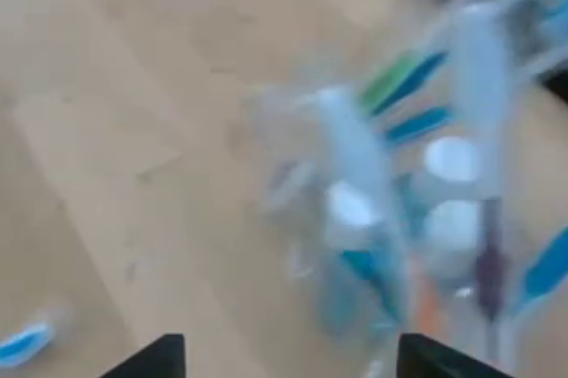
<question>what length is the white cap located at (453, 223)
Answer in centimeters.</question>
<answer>2.8</answer>
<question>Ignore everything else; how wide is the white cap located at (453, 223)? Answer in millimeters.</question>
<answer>18</answer>
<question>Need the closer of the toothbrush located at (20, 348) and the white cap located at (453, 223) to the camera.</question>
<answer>white cap</answer>
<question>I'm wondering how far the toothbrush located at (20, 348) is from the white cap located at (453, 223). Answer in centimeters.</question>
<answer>21.5</answer>
